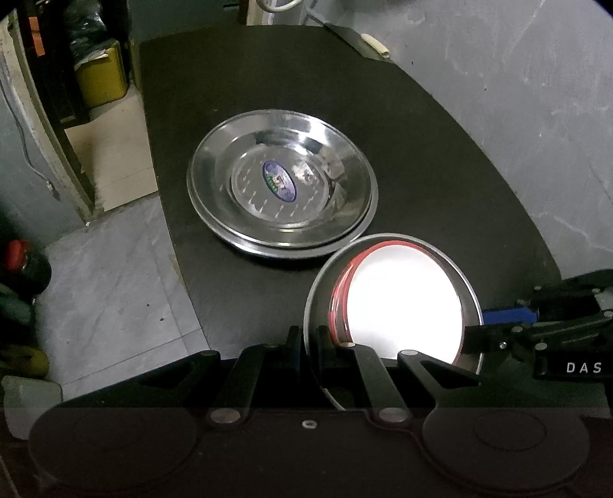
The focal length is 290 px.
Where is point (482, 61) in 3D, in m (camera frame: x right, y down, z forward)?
(0.284, -0.331, 0.315)

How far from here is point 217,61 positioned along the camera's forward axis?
34.0 centimetres

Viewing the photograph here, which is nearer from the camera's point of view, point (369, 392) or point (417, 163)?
point (369, 392)

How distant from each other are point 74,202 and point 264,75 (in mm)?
940

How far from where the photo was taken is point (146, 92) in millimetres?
284

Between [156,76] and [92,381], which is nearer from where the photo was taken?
[156,76]

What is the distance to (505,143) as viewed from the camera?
1.166 ft

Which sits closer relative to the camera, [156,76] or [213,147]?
[213,147]

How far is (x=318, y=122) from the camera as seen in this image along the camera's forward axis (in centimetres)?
26.5

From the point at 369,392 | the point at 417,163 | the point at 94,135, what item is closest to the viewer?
the point at 369,392

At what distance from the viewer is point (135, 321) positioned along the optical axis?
0.839 meters

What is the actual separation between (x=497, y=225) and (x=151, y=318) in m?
0.986

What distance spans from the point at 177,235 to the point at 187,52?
0.355 meters

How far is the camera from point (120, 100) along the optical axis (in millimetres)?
1208

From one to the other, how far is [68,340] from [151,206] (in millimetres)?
633

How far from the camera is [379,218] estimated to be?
0.273 meters

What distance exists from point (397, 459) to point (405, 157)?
0.347 m

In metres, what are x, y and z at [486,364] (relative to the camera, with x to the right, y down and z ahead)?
(0.171, 0.098, 0.224)

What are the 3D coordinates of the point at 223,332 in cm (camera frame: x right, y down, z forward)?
(-6.2, 5.0, 19.7)

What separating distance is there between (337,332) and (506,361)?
0.220 meters

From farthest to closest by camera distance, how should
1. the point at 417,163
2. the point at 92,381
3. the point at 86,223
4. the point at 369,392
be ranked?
the point at 86,223 → the point at 92,381 → the point at 417,163 → the point at 369,392

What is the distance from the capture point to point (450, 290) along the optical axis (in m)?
0.169

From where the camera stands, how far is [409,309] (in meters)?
0.161
